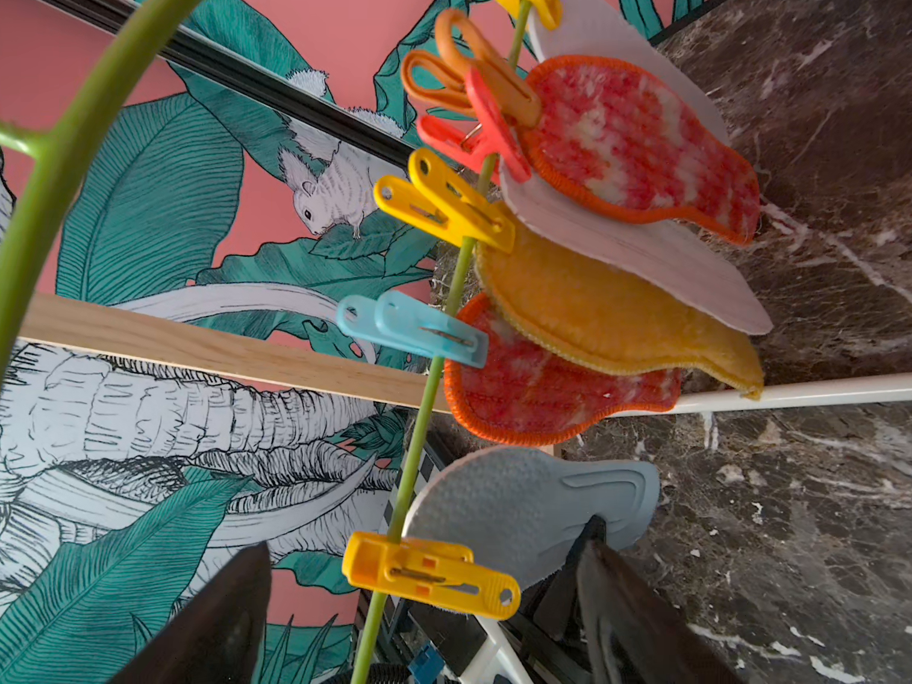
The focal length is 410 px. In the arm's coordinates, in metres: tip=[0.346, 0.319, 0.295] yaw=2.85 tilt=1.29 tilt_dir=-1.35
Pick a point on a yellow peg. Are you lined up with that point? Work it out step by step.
Yellow peg: at (427, 572)
Going straight down, the gripper lands at: (874, 581)
Gap right in the picture ≈ -0.028 m
Gap up in the picture ≈ -0.001 m
Picture right, in the arm's axes = (cos(yaw), sin(yaw)) = (cos(2.85), sin(2.85)) = (-0.958, 0.287)
Picture up, in the arm's axes = (-sin(yaw), cos(yaw)) = (-0.287, -0.958)
Move = gap right × picture right + gap up × picture up = -0.028 × (-0.958, 0.287) + (-0.001) × (-0.287, -0.958) = (0.027, -0.007) m
Goal = tip + move = (0.346, 0.319) + (0.027, -0.007) = (0.373, 0.312) m
Length of the move = √(0.027² + (-0.007)²) = 0.028 m
Lined up (within 0.02 m)? 0.028 ≥ 0.02, so no
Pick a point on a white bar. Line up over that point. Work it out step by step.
White bar: at (712, 404)
Going straight down, the gripper lands at: (874, 581)
Gap right in the picture ≈ -0.035 m
Gap up in the picture ≈ 0.099 m
Picture right, in the arm's axes = (cos(yaw), sin(yaw)) = (cos(2.85), sin(2.85)) = (-0.958, 0.287)
Picture up, in the arm's axes = (-sin(yaw), cos(yaw)) = (-0.287, -0.958)
Move = gap right × picture right + gap up × picture up = -0.035 × (-0.958, 0.287) + 0.099 × (-0.287, -0.958) = (0.005, -0.105) m
Goal = tip + move = (0.346, 0.319) + (0.005, -0.105) = (0.351, 0.214) m
Length of the move = √(0.005² + (-0.105)²) = 0.105 m
Lined up to begin with (within 0.02 m)? 0.105 ≥ 0.02, so no
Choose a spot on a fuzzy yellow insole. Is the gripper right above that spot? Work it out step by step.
Fuzzy yellow insole: at (579, 306)
Going straight down, the gripper lands at: (874, 581)
Gap right in the picture ≈ 0.003 m
Gap up in the picture ≈ 0.092 m
Picture right, in the arm's axes = (cos(yaw), sin(yaw)) = (cos(2.85), sin(2.85)) = (-0.958, 0.287)
Picture up, in the arm's axes = (-sin(yaw), cos(yaw)) = (-0.287, -0.958)
Move = gap right × picture right + gap up × picture up = 0.003 × (-0.958, 0.287) + 0.092 × (-0.287, -0.958) = (-0.029, -0.087) m
Goal = tip + move = (0.346, 0.319) + (-0.029, -0.087) = (0.317, 0.232) m
Length of the move = √((-0.029)² + (-0.087)²) = 0.092 m
Lined up (within 0.02 m)? 0.092 ≥ 0.02, so no
